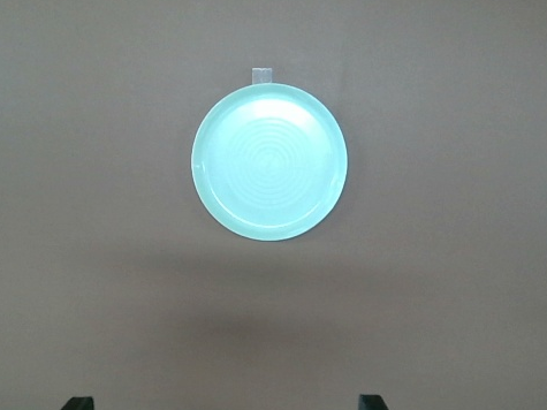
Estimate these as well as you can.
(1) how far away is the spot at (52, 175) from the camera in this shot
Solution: The depth is 55.6 centimeters.
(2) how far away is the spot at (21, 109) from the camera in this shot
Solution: The depth is 54.8 centimeters.
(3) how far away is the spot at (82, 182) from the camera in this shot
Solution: The depth is 55.6 centimeters.
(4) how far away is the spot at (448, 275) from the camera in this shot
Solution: The depth is 56.0 centimeters.
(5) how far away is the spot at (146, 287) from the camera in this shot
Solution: The depth is 56.7 centimeters.
